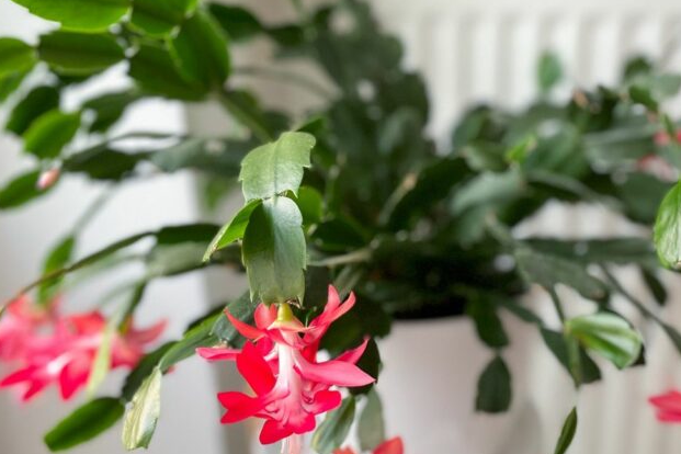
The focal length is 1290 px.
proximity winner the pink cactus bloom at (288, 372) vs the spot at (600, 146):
the pink cactus bloom at (288, 372)
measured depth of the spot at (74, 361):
0.67 meters
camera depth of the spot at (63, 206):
0.85 meters
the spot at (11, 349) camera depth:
0.70 meters
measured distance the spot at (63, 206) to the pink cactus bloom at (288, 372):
0.38 meters
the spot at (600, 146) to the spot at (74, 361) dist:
0.30 meters
